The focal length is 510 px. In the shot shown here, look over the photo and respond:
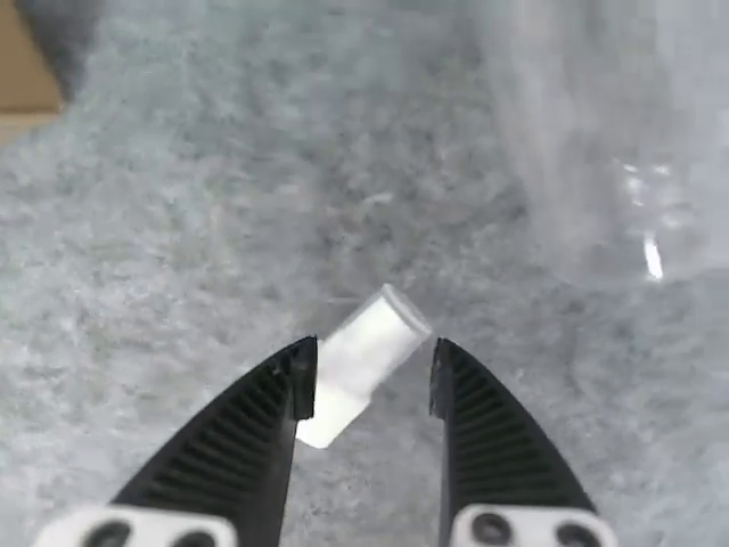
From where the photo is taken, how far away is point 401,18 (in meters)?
0.118

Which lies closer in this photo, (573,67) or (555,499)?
(555,499)

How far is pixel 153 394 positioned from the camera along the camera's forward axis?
0.153 m

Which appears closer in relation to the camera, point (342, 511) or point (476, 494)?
point (476, 494)

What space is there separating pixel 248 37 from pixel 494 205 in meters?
0.072

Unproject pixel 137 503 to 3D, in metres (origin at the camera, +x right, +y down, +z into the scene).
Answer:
(-0.036, 0.035, 0.079)

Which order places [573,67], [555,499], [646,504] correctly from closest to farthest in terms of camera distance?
[555,499], [573,67], [646,504]

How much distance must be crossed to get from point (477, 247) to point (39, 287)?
0.122 meters

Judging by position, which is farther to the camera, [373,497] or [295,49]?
[373,497]

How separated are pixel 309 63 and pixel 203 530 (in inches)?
3.92

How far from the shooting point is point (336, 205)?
133 millimetres

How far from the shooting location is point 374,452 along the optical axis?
6.15 inches

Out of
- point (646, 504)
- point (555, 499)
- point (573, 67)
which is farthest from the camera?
point (646, 504)

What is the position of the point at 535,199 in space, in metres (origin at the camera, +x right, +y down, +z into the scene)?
(0.041, -0.019, 0.130)

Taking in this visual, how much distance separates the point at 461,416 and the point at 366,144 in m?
0.068

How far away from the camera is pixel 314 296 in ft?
0.462

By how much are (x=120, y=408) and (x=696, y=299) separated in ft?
0.547

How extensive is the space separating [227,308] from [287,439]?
0.159 ft

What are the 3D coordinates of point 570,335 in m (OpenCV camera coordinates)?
(0.054, 0.017, 0.142)

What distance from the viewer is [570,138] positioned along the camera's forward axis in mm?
125

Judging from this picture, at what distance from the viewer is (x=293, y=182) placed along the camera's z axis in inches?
5.16

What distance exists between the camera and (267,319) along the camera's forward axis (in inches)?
5.65

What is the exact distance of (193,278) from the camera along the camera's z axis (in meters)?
0.141
